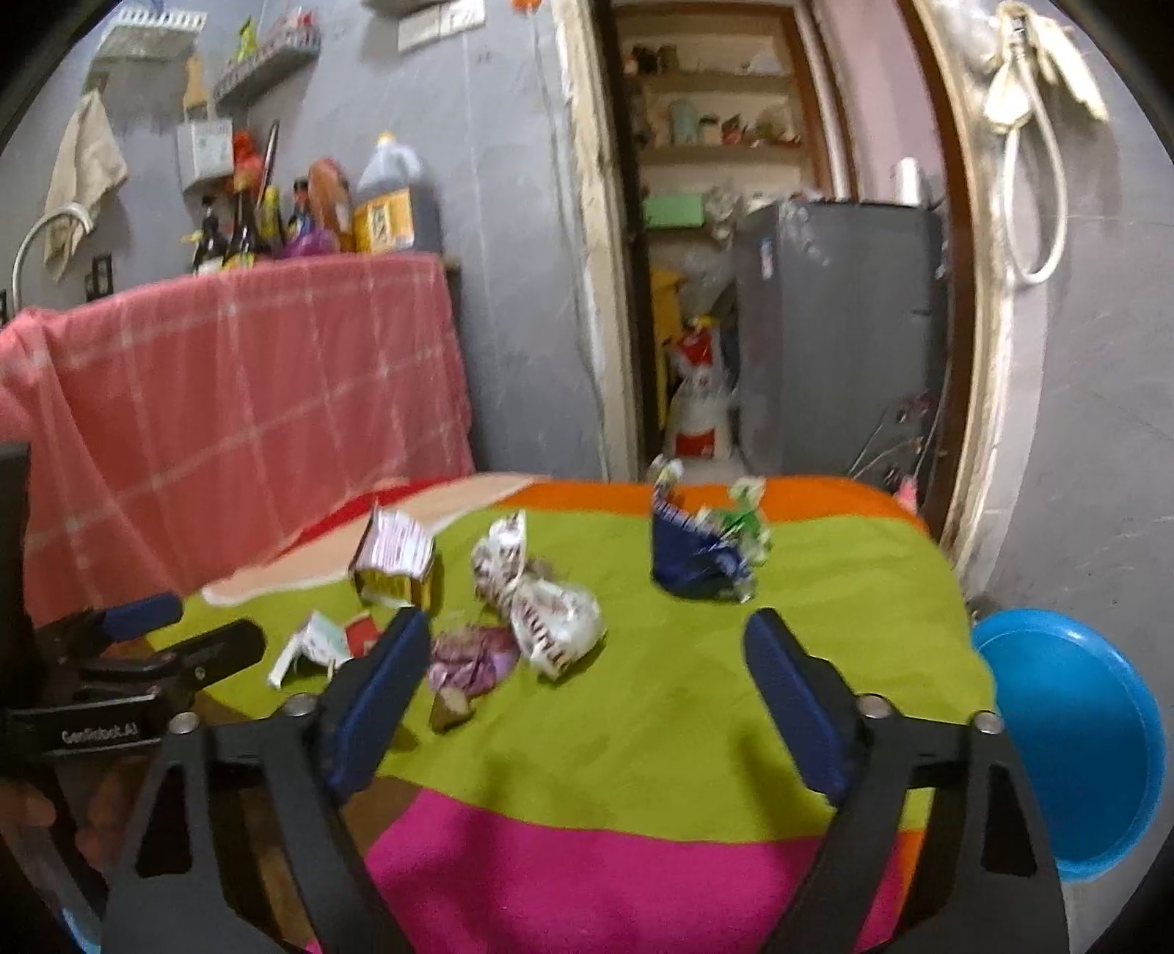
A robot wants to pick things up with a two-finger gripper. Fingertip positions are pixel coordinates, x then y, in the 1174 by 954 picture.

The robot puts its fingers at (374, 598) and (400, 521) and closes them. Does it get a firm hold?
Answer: Yes

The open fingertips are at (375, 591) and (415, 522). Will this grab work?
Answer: Yes

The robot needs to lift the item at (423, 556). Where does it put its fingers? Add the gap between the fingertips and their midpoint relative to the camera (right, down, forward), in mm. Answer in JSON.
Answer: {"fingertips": [[395, 602], [429, 525]], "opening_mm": 85, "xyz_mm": [-106, 44, 268]}

